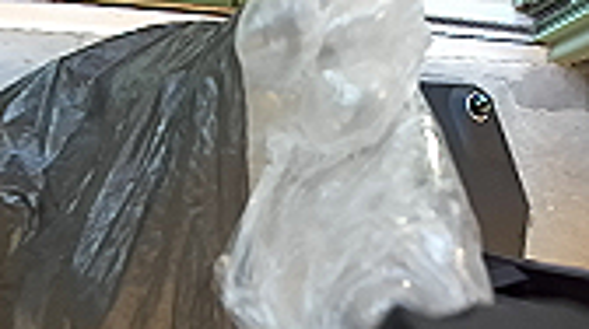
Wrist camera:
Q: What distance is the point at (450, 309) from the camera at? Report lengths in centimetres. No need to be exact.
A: Maybe 8 cm.
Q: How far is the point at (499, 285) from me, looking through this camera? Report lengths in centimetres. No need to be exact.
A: Around 9 cm.
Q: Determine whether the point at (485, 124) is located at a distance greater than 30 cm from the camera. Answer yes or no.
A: yes
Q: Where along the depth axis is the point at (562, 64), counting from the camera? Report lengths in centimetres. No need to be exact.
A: The depth is 108 cm.
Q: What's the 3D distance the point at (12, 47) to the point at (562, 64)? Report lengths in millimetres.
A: 1525 mm or so.
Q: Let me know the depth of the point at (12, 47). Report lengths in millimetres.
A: Depth: 603 mm.
